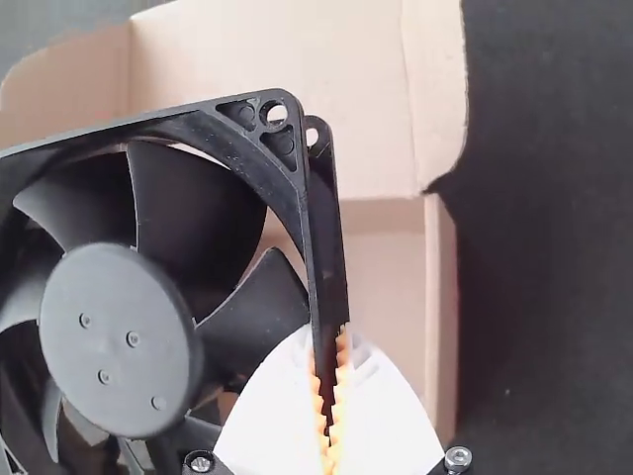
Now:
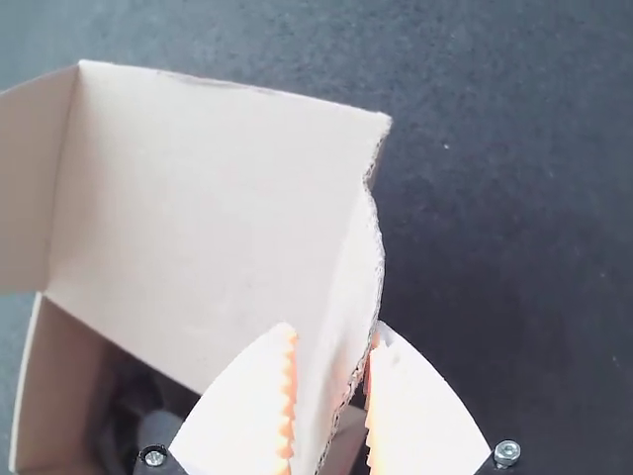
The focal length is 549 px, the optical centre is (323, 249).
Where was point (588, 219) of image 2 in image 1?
[546, 34]
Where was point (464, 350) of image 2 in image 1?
[504, 151]
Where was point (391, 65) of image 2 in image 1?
out of view
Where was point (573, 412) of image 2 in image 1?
[608, 165]
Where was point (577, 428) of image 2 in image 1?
[618, 177]
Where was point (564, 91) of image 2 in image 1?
out of view
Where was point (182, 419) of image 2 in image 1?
[295, 304]
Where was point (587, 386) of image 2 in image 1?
[607, 142]
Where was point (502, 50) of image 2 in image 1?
out of view
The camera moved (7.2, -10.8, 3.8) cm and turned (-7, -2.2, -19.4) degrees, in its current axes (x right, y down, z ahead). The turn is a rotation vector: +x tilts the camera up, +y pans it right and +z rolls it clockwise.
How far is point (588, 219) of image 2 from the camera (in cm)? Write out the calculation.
In image 1: (546, 34)
Lens distortion: too large to triangulate
Estimated depth ≈ 25.8 cm
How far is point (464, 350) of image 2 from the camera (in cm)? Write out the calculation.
In image 1: (504, 151)
Lens distortion: too large to triangulate
Estimated depth ≈ 27.0 cm
